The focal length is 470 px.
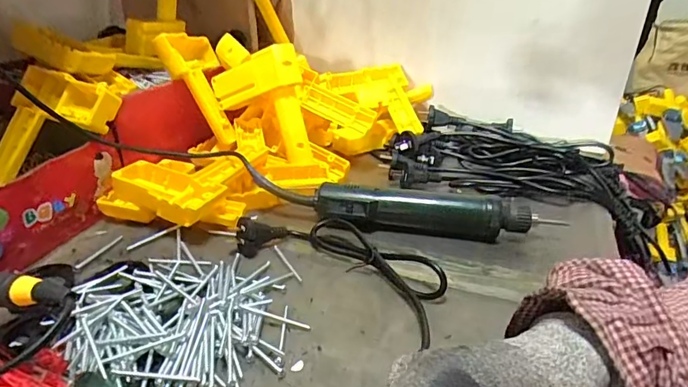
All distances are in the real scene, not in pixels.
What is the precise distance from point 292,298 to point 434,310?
0.379 ft

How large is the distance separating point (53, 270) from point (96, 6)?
0.54 meters

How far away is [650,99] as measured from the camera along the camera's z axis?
163.7 centimetres

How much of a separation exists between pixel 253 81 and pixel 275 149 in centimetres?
9.7

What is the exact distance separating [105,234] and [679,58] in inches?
107.87

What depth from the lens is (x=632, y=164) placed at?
1330mm

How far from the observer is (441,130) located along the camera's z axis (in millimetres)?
658

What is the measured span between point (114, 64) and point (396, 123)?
0.36 meters

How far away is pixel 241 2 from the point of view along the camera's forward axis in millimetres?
707

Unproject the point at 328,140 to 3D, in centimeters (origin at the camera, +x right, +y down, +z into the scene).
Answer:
(-2.2, -7.5, 67.4)

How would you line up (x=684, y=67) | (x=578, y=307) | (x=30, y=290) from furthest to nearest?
(x=684, y=67), (x=30, y=290), (x=578, y=307)

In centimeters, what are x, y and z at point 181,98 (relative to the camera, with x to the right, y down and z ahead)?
(-19.6, -11.5, 57.1)

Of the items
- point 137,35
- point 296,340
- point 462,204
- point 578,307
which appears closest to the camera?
point 578,307

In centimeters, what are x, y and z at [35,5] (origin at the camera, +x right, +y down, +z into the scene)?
(-42.9, -26.1, 65.7)

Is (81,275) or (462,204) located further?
(462,204)

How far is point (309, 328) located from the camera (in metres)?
0.36

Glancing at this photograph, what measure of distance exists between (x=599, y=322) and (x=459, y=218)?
9.84 inches

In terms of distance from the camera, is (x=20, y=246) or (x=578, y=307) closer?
(x=578, y=307)

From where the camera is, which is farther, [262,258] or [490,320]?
[262,258]

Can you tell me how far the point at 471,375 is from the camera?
189 mm

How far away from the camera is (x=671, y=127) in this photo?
1.56 m

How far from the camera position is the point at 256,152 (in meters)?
0.55

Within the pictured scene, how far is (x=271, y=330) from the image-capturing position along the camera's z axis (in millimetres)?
363
